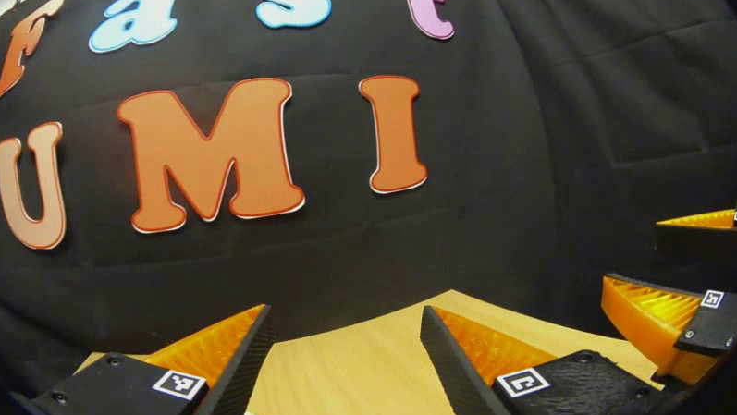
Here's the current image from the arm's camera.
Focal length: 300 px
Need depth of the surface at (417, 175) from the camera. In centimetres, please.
Estimated at 81.4 centimetres.
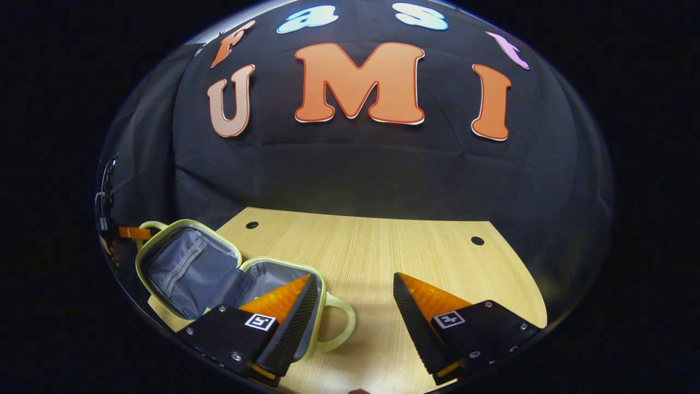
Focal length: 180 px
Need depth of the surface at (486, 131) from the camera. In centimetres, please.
Estimated at 38.4 centimetres.
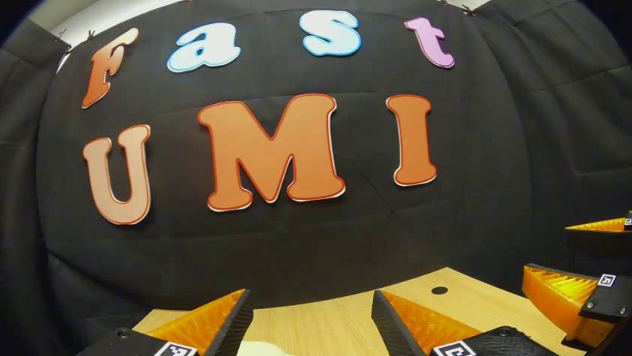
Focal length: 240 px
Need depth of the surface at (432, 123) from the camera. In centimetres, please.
Estimated at 79.8 centimetres.
